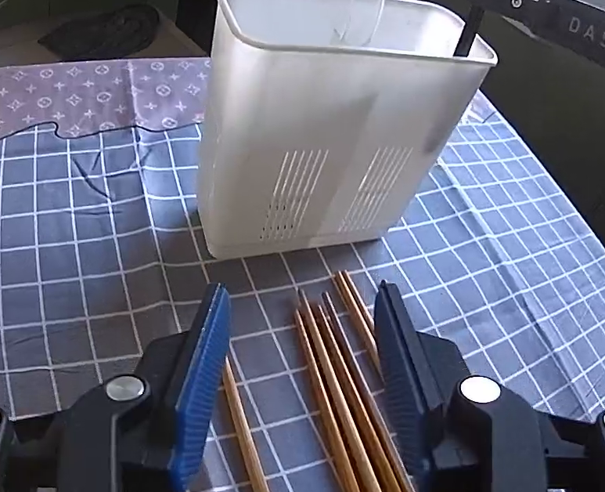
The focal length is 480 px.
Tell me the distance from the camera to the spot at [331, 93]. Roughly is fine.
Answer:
21 cm
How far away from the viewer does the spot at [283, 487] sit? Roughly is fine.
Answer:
23 cm
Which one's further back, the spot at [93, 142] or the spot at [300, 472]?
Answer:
The spot at [93, 142]
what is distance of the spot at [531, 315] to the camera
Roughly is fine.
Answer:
34 cm
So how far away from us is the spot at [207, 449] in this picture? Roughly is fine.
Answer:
23 cm
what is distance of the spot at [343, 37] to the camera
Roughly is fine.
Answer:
25 cm
